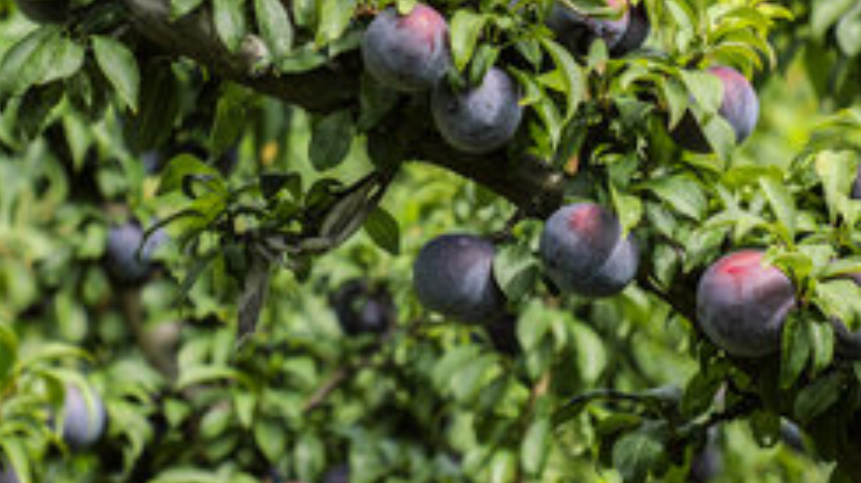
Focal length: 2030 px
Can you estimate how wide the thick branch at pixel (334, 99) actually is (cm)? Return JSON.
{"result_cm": 2.2}
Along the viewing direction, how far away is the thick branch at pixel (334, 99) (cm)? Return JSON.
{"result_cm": 82.9}
